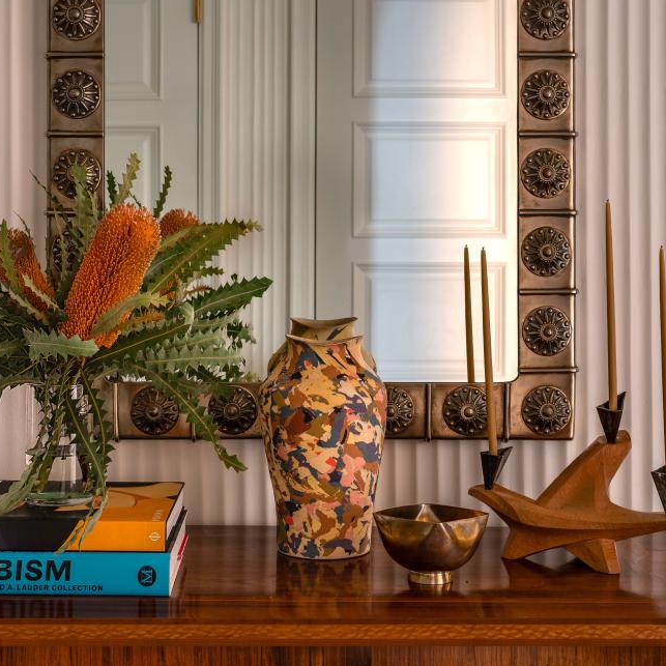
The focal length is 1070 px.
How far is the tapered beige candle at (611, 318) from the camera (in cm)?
142.1
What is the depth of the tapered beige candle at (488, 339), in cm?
143.1
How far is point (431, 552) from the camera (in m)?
1.305
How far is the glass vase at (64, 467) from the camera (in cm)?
135.4
